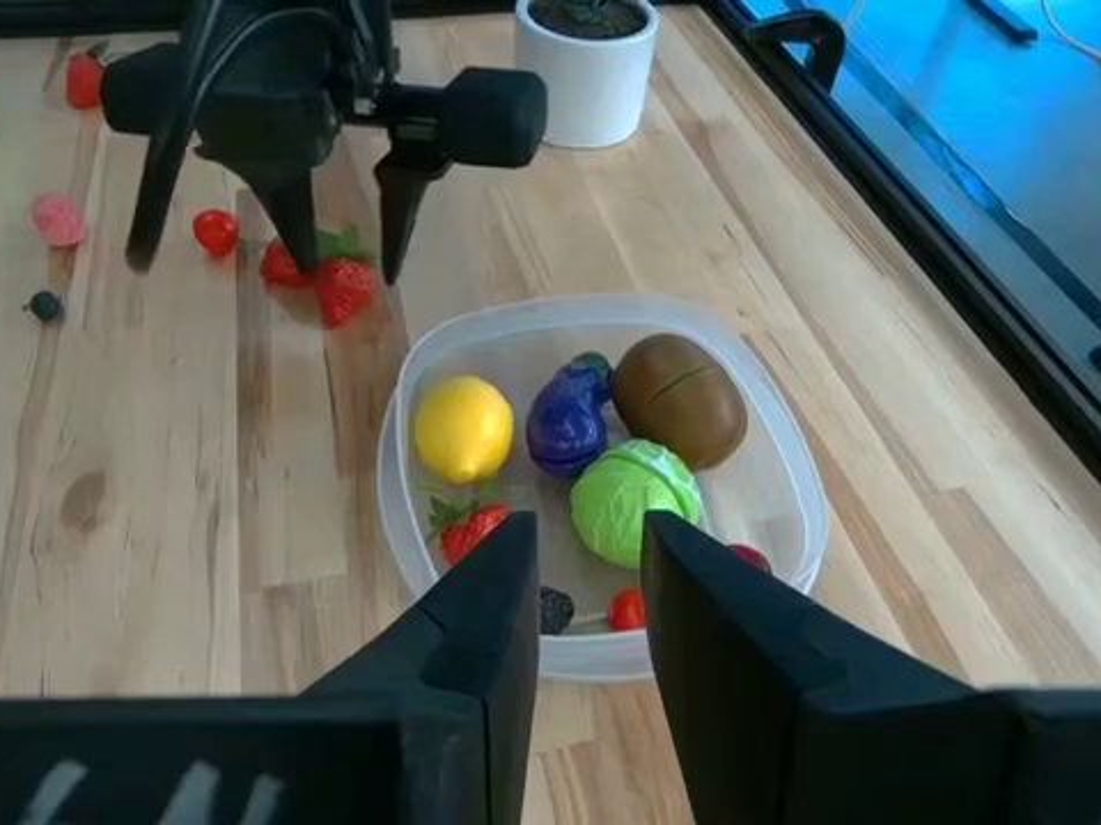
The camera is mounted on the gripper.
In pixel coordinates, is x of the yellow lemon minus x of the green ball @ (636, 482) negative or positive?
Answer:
negative
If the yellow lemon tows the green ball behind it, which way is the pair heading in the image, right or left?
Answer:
left
